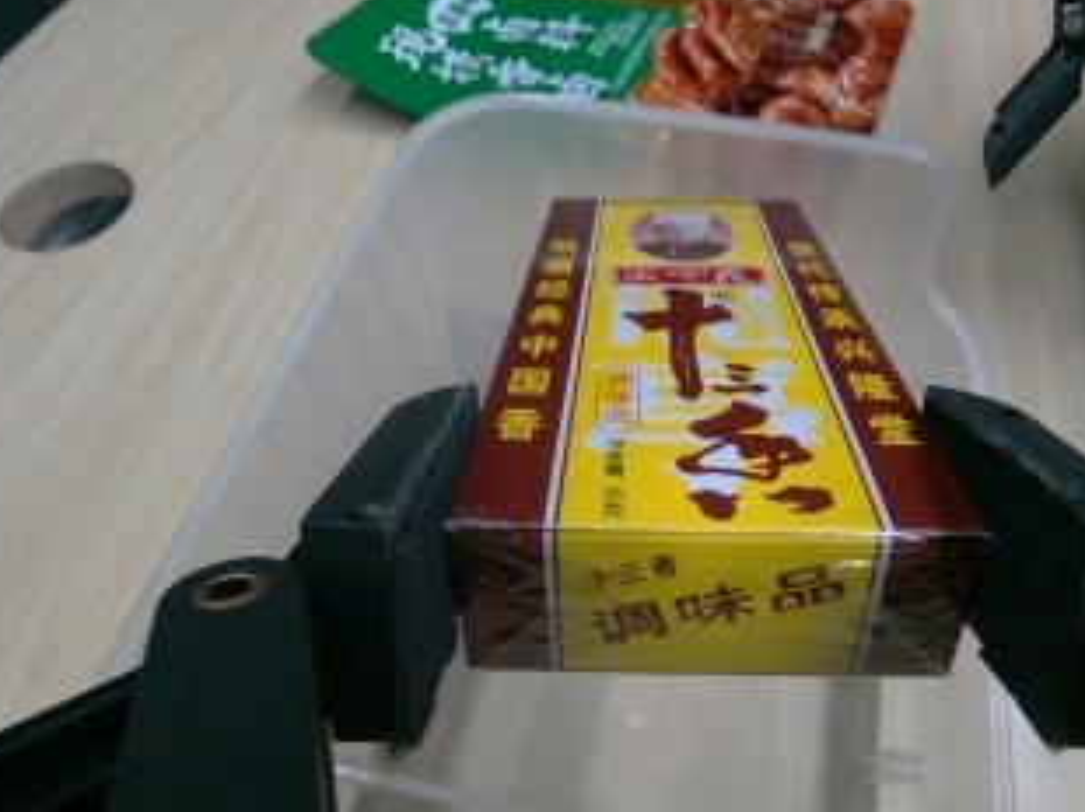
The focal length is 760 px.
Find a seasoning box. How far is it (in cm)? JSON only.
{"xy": [712, 523], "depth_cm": 7.7}
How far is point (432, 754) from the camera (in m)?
0.188
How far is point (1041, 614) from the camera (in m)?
0.072
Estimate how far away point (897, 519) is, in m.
0.078
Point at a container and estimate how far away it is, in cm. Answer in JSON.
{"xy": [547, 740], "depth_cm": 18.9}
